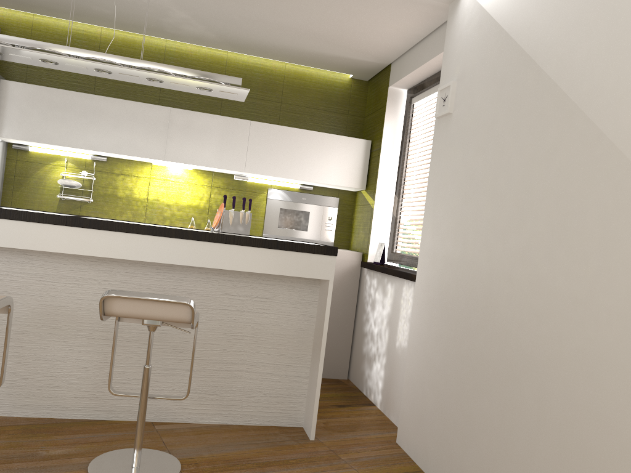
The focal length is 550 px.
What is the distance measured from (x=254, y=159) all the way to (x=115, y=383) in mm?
2141

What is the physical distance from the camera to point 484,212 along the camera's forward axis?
8.63 feet

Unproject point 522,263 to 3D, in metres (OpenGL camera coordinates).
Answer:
(0.87, -0.12, -2.29)

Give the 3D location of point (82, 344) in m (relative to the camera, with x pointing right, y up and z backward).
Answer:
(-1.31, -0.61, -3.07)

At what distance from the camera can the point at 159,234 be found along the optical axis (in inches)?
116

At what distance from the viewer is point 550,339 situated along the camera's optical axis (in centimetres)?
207

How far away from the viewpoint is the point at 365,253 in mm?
4635

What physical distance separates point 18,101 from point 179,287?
216 cm

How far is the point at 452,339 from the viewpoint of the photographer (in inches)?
110

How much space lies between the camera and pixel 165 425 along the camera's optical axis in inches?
124

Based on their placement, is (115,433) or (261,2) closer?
(115,433)

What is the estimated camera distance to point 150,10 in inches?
157

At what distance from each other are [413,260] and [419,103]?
9678 mm

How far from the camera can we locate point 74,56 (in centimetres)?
310

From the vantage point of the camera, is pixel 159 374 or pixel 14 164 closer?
pixel 159 374

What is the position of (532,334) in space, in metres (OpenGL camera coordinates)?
(0.86, -0.39, -2.17)

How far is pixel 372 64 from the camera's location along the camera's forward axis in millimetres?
4599

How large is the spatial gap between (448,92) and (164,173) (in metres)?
2.60

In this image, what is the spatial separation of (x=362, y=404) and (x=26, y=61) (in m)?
3.12

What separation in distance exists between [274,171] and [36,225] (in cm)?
213

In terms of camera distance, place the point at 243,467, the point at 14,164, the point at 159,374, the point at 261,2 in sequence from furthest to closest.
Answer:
the point at 14,164, the point at 261,2, the point at 159,374, the point at 243,467

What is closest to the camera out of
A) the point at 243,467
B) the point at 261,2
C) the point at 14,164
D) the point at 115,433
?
the point at 243,467

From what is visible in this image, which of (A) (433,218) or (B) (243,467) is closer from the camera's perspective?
(B) (243,467)
